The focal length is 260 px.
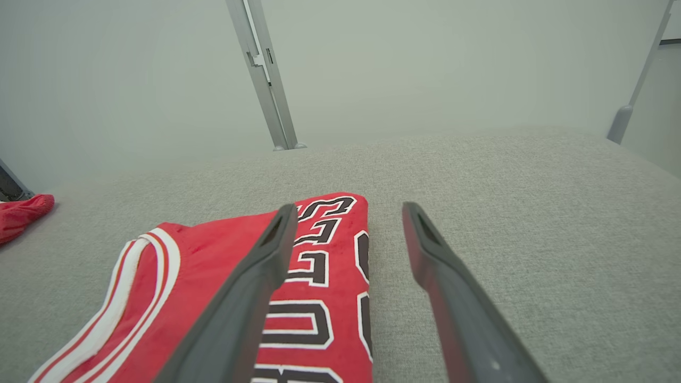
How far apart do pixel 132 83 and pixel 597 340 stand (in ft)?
3.26

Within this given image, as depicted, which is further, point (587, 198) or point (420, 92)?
point (420, 92)

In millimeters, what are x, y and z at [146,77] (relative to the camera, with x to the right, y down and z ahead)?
(-525, -307, 696)

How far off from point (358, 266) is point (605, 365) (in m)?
0.15

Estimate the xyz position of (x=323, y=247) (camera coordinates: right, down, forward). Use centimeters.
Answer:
(-1.1, 3.9, 18.2)

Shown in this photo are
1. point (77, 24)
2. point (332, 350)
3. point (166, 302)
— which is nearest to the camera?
point (332, 350)

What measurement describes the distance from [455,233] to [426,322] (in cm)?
8.8

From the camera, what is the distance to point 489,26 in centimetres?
59.7

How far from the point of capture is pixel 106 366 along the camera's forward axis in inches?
6.13

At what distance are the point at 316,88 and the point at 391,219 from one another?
543 millimetres

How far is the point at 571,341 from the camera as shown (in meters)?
0.15

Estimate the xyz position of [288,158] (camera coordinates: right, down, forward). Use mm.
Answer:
(-82, -51, 417)

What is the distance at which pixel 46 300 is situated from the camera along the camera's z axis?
0.24 m

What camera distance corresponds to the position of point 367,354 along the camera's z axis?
0.14 meters

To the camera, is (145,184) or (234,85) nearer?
(145,184)

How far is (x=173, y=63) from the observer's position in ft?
2.21

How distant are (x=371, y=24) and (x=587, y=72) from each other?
56.7 centimetres

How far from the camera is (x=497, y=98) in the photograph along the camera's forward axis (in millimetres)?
685

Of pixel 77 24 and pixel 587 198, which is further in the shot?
pixel 77 24

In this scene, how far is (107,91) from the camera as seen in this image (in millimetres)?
720

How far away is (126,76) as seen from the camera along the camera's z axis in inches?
27.43

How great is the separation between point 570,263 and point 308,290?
0.648 ft

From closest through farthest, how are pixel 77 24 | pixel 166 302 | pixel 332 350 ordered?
pixel 332 350, pixel 166 302, pixel 77 24
